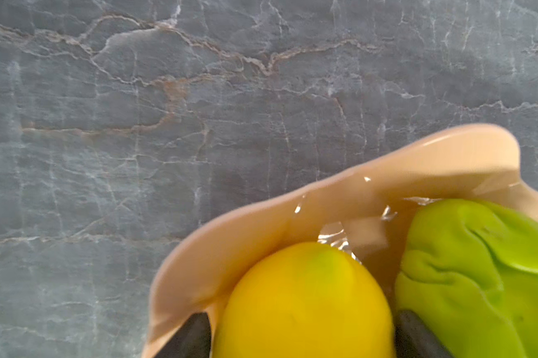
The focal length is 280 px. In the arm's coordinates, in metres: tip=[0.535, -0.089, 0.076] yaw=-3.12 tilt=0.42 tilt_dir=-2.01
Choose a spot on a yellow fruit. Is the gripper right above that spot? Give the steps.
Yellow fruit: pixel (304, 355)
Going straight down, the gripper lands at: (293, 332)
Gap right in the image ≈ -0.001 m
Gap up in the image ≈ 0.007 m (measured in the arm's xy plane; from this camera angle, the point appears below the landing spot)
Image right, in the arm's axes = (cos(yaw), sin(yaw)) = (cos(-3.12), sin(-3.12)) = (-1.000, -0.022)
Image up, in the arm's axes = (-sin(yaw), cos(yaw)) = (0.022, -1.000)
Move = gap right × image right + gap up × image up = -0.001 × (-1.000, -0.022) + 0.007 × (0.022, -1.000) = (0.001, -0.007) m
New position = tip + move = (0.535, -0.089) + (0.001, -0.007) = (0.536, -0.096) m
Distance to move = √(0.001² + (-0.007)²) = 0.007 m
Lined up (within 0.02 m)? 0.007 < 0.02, so yes
